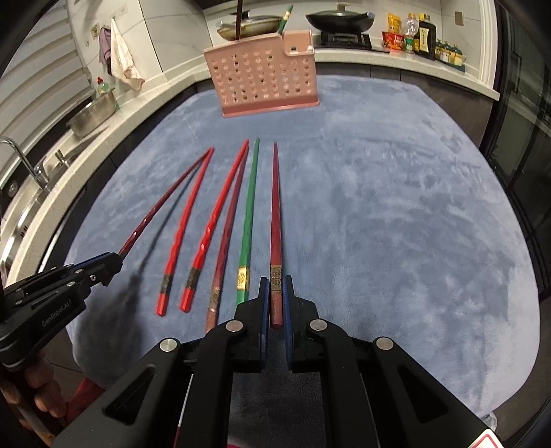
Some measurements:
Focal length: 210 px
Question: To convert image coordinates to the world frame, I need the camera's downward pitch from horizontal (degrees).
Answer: 52

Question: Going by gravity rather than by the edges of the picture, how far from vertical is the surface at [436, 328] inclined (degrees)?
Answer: 90

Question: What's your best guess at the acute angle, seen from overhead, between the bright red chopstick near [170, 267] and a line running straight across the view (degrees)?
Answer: 74

